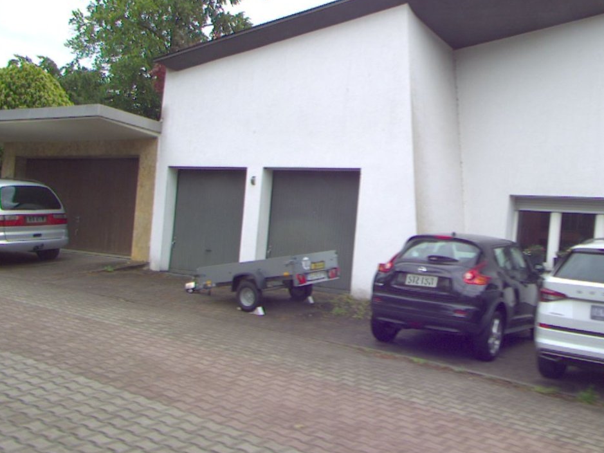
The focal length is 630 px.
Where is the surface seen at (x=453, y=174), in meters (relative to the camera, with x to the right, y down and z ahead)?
(2.95, -0.99, 12.14)

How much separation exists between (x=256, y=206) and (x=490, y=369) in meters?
6.88

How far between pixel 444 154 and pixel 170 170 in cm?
632

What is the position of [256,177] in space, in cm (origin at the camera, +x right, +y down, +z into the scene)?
(-85, -94, 1310)

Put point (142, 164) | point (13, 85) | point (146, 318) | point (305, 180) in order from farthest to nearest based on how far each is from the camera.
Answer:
point (13, 85) → point (142, 164) → point (305, 180) → point (146, 318)

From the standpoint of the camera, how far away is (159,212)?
48.9 ft

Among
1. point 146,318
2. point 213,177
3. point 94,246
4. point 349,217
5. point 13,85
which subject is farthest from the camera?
point 13,85

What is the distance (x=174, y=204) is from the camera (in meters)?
15.0

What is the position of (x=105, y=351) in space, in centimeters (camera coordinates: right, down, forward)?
(-197, 124, 685)

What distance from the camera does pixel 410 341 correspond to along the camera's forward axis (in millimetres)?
8811

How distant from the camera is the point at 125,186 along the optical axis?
634 inches

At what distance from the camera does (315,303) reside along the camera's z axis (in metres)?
11.1

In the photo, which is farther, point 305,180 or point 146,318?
point 305,180

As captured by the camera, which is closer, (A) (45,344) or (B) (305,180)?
(A) (45,344)

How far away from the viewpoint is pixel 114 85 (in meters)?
35.4

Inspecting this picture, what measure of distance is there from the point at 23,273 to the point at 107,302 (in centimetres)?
410

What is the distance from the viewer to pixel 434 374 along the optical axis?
22.8ft

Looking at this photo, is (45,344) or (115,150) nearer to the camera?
(45,344)

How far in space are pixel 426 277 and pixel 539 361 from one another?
71.8 inches

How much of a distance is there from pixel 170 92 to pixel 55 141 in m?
4.17

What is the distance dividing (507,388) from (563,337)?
0.84m

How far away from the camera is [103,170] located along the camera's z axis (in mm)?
16639

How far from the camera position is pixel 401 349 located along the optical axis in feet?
26.9
